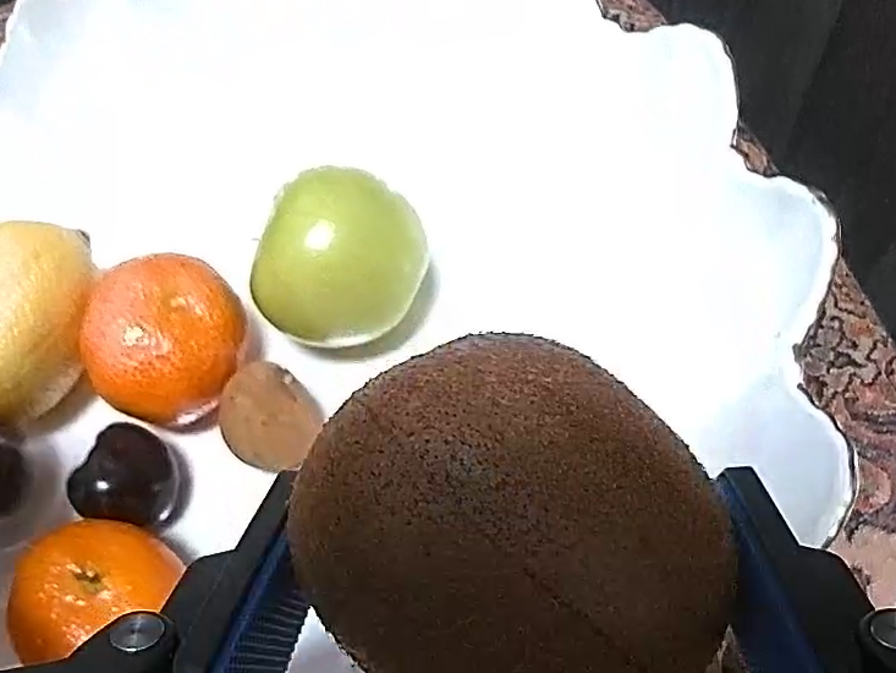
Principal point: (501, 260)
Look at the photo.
Operator: Express the location of the brown kiwi relative to the camera as a 3D vector in cm, with the axes being x forward, y left, z up.
Robot: (8.0, 0.0, -2.9)
